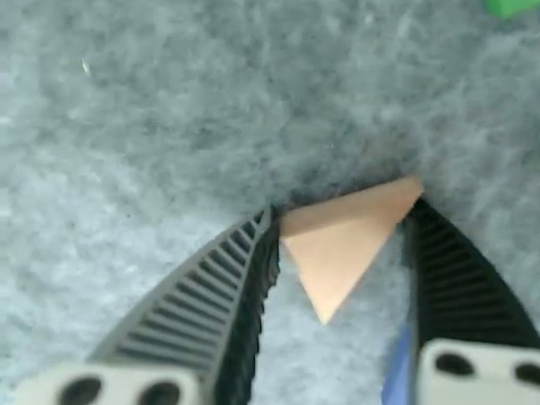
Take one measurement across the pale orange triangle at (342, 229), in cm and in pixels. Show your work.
Physical size ≈ 2.0 cm
Opposite edges: (309, 205), (376, 255)
Size in the image = sqrt((376 - 309)^2 + (255 - 205)^2) = 84 px
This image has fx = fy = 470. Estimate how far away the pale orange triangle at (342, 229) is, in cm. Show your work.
Distance from the camera = focal length * physical size / size in the image = 470 * 2.0 / 84 = 11.2 cm
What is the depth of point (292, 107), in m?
0.10
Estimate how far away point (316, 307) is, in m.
0.12
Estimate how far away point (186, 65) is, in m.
0.10
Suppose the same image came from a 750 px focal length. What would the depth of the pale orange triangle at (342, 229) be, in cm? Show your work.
Distance from the camera = focal length * physical size / size in the image = 750 * 2.0 / 84 = 17.9 cm
